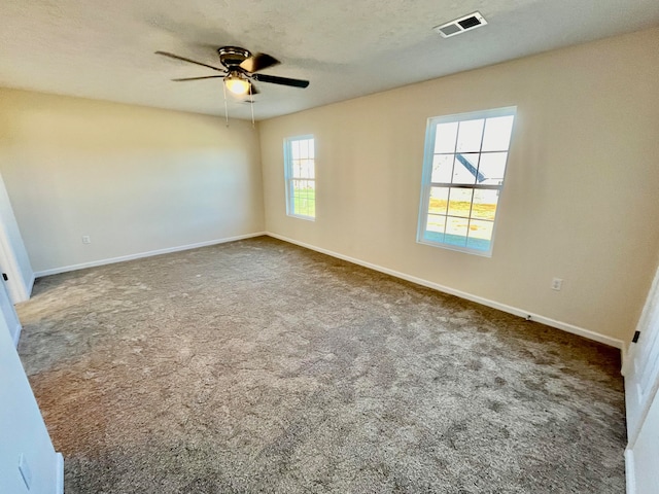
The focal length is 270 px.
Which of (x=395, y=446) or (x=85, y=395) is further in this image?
(x=85, y=395)

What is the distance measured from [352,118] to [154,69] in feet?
7.73

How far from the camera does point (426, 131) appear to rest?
313 cm

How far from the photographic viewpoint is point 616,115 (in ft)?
6.72

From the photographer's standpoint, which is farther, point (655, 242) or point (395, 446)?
point (655, 242)

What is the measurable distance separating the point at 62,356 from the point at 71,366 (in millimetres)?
221

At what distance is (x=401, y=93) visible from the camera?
128 inches

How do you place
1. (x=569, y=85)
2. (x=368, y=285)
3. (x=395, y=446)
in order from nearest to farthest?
(x=395, y=446)
(x=569, y=85)
(x=368, y=285)

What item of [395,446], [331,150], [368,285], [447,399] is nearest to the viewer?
[395,446]

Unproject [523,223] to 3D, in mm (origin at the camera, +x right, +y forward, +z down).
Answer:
(1858, 2617, -222)

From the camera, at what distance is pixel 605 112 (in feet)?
6.83

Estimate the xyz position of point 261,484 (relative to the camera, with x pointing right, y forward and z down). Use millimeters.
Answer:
(-321, 1283, 1114)

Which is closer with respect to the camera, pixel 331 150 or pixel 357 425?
pixel 357 425

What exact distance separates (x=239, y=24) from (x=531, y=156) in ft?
8.58

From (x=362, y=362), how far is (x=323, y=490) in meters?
0.93

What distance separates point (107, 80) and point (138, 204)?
6.55 feet

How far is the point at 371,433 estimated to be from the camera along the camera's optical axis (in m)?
1.53

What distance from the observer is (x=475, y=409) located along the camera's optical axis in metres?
1.69

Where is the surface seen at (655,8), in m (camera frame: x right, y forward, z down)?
(1.94, 1.63, -1.42)

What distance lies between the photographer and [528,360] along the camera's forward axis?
212 cm

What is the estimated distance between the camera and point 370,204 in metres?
3.91

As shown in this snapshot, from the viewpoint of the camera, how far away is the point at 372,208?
12.8ft

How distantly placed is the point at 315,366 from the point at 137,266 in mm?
3654
